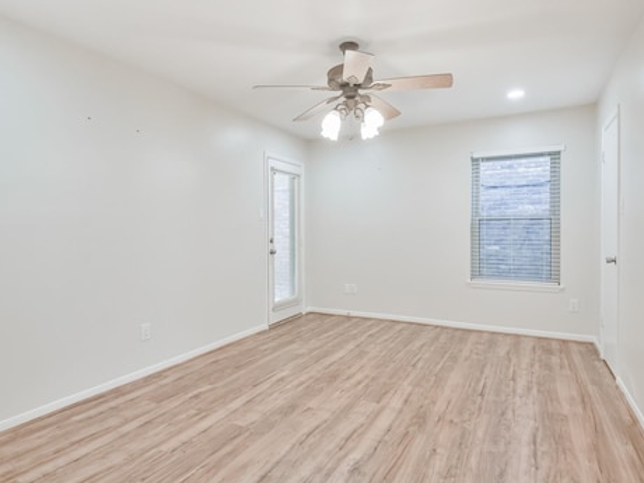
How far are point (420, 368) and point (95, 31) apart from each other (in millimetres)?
3533

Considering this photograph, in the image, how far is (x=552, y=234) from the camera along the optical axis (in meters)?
4.42

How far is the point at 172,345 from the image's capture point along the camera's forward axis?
3.64 metres

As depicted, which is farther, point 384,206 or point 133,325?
point 384,206

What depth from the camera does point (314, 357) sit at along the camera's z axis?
12.5 ft

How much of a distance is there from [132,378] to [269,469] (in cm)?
171

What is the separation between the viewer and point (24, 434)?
244 centimetres

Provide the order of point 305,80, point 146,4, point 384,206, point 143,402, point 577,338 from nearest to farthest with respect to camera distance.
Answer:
point 146,4
point 143,402
point 305,80
point 577,338
point 384,206

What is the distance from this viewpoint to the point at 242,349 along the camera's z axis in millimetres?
4100

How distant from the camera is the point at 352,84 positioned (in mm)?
2725

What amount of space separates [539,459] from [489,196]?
317 centimetres

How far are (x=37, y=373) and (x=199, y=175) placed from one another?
204 cm

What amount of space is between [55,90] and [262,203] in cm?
242

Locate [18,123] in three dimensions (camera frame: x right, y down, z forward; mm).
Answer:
(-1912, -746, 2508)

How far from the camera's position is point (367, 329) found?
191 inches

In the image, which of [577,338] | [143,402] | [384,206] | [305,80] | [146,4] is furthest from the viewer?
[384,206]

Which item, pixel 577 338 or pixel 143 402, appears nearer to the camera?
pixel 143 402

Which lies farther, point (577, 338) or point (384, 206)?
point (384, 206)

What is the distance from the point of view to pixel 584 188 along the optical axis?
13.8 ft

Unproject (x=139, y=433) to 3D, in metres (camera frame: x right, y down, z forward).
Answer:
(-1.10, 1.15, 2.47)

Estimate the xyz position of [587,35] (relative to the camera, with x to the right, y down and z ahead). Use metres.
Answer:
(1.77, -1.38, 2.61)

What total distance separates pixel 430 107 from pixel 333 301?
9.56 feet

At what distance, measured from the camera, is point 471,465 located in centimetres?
211
